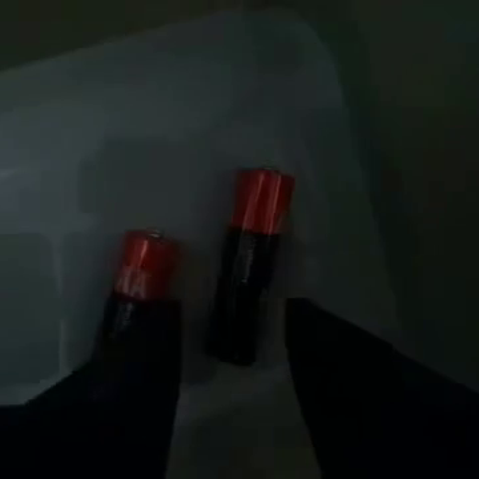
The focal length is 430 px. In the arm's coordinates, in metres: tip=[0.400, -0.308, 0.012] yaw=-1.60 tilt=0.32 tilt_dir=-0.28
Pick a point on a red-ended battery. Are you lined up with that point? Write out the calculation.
Red-ended battery: pixel (264, 185)
Where the gripper would land: (234, 315)
Gap right in the picture ≈ 0.006 m
Gap up in the picture ≈ 0.032 m
Picture right, in the arm's axes = (cos(yaw), sin(yaw)) = (cos(-1.60), sin(-1.60)) = (-0.029, -1.000)
Picture up, in the arm's axes = (-sin(yaw), cos(yaw)) = (1.000, -0.029)
Move = gap right · picture right + gap up · picture up = 0.006 · (-0.029, -1.000) + 0.032 · (1.000, -0.029) = (0.032, -0.007) m
New position = tip + move = (0.400, -0.308) + (0.032, -0.007) = (0.432, -0.315) m
Length of the move = √(0.032² + (-0.007)²) = 0.033 m
Lined up (within 0.02 m)? 0.033 ≥ 0.02, so no
